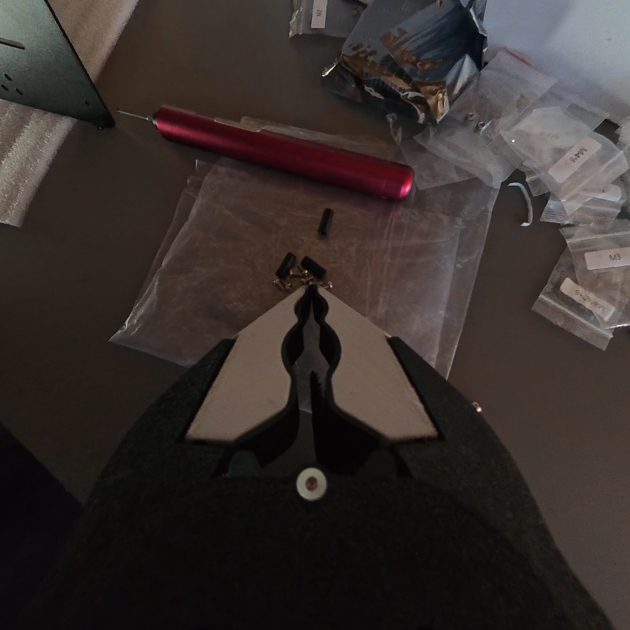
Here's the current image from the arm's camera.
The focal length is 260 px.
Query: What is the true 3D distance from the spot at pixel (40, 287) to the red precision screwdriver at (283, 151)? Measure in inches. Leave out the unit.
Result: 6.7
Query: Please tell me the depth of the red precision screwdriver at (283, 151) as seen from the camera. Measure in inches. Leave out the unit.
Result: 6.2
Query: depth check: the spot at pixel (40, 287) beyond the spot at pixel (615, 567)? Return a boolean.
Result: true
Query: How far does the spot at pixel (481, 0) lie from the point of view of this shot? Measure in inches. Leave out the unit.
Result: 6.0
Query: Could you check if the spot at pixel (414, 376) is closer to the camera than 1 inch? Return a boolean.
Result: false
Query: How far from the camera would you say the spot at pixel (340, 221) is? Measure in inches. Leave out the unit.
Result: 6.5
Query: Given the spot at pixel (355, 578) and the spot at pixel (298, 352), return the one closer to the camera.
Result: spot at pixel (355, 578)
